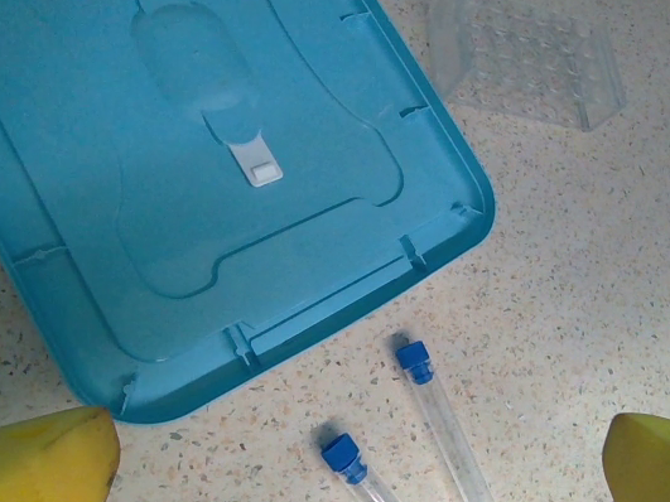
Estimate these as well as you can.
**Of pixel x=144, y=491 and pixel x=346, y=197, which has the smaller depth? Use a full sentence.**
From the camera's viewpoint, the closer of pixel x=144, y=491 and pixel x=346, y=197 is pixel x=144, y=491.

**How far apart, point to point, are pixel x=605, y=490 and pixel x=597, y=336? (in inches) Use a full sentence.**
Pixel x=597, y=336 lies at a distance from pixel x=605, y=490 of about 3.5 in.

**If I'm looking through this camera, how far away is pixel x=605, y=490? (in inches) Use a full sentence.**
From the viewpoint of this photo, pixel x=605, y=490 is 10.6 in away.

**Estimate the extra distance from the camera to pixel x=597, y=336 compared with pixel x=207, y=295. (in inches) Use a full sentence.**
The camera's distance to pixel x=597, y=336 is greater than its distance to pixel x=207, y=295 by 2.8 in.

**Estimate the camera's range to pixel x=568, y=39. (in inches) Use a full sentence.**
Judging by eye, pixel x=568, y=39 is 15.5 in from the camera.

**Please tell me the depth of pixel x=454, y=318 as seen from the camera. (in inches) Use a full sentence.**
The camera's distance to pixel x=454, y=318 comes out to 10.9 in.

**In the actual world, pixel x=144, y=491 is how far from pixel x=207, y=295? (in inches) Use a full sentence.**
Measured point to point, pixel x=144, y=491 and pixel x=207, y=295 are 3.4 in apart.

